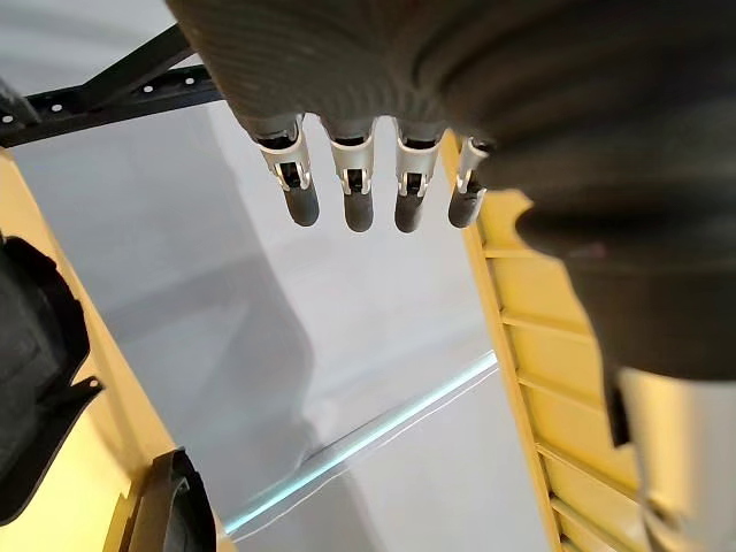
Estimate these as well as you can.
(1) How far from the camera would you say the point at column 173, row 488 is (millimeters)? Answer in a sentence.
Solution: It's about 339 millimeters away.
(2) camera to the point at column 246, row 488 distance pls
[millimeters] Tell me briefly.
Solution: About 863 millimeters.
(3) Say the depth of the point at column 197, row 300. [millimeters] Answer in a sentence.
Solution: The camera is 779 millimeters from the point at column 197, row 300.
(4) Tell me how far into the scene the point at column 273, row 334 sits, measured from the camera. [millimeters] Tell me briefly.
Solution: About 868 millimeters.
